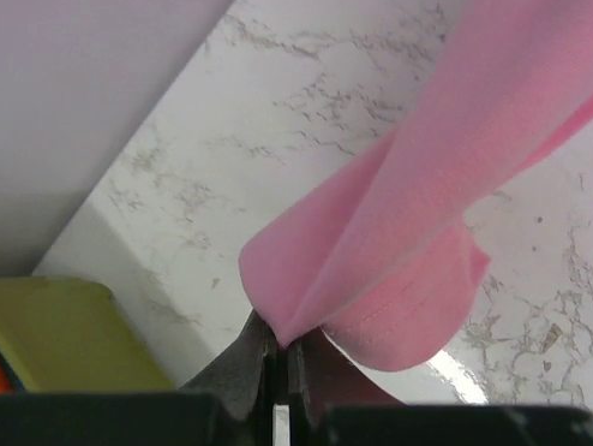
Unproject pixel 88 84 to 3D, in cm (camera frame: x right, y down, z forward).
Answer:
(-17.8, -11.8, 40.3)

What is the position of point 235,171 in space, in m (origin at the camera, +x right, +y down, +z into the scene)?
(-0.058, -0.049, 0.451)

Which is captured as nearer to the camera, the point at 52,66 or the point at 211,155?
the point at 52,66

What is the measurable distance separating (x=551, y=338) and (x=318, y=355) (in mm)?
339

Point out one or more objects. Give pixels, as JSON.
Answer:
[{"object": "cloth", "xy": [438, 197]}]

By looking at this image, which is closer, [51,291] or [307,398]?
[307,398]

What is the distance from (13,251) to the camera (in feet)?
1.622

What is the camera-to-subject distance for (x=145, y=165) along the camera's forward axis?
1.587 feet

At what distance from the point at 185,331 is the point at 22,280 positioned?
156 mm

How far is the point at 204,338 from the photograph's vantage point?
18.19 inches

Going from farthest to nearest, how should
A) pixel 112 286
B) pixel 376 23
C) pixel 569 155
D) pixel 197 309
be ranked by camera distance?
pixel 112 286 > pixel 197 309 > pixel 376 23 > pixel 569 155

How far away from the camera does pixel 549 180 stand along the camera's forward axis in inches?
14.38

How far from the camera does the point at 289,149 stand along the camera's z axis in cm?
43.4

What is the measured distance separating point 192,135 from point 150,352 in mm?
228

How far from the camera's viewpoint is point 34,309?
38.0 cm

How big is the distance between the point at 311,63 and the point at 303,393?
0.392 m

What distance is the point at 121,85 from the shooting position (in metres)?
0.433

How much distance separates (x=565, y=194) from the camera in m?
0.362
